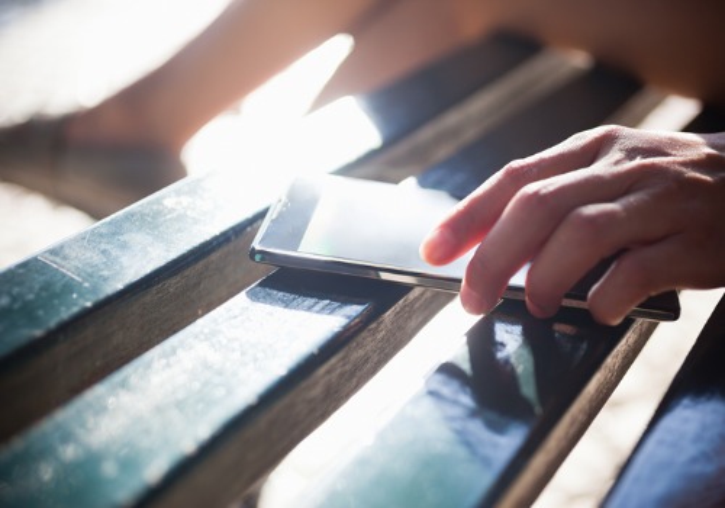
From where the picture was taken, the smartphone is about 319 millimeters away.
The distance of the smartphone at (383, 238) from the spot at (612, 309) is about 79 millimeters.
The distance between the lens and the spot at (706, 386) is 272 millimeters.
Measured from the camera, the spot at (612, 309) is 278 millimeters away.
